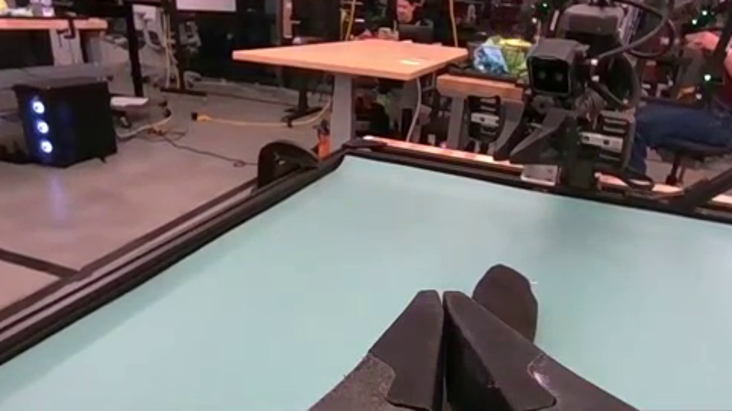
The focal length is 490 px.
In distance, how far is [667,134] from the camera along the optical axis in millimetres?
2036

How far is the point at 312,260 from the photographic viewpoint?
508 mm

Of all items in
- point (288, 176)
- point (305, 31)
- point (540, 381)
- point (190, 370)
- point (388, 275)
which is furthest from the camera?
point (305, 31)

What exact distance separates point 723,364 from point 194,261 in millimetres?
480

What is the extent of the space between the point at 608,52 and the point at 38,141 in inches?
121.28

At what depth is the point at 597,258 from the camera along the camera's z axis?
21.81 inches

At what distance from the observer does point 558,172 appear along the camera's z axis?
748mm

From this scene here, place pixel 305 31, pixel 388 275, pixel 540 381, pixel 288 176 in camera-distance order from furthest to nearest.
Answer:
pixel 305 31 → pixel 288 176 → pixel 388 275 → pixel 540 381

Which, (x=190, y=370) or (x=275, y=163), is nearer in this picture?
(x=190, y=370)

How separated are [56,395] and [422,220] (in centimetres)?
41.9

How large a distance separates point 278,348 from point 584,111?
394 mm

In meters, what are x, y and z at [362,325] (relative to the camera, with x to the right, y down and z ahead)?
(-0.002, 0.102, 0.412)

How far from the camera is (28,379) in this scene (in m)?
0.325

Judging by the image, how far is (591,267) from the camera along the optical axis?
52.9 centimetres

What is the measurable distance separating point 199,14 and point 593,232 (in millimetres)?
3934

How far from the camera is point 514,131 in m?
0.515

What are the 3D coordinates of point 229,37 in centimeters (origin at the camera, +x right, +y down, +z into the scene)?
(-105.1, -129.9, 393.2)

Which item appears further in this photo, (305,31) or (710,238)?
(305,31)

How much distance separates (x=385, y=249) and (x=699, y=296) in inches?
13.11

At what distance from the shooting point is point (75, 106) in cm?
283.9

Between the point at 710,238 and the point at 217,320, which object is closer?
the point at 217,320

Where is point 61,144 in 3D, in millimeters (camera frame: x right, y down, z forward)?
(-1685, -332, 2826)

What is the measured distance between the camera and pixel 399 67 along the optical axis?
5.739 ft
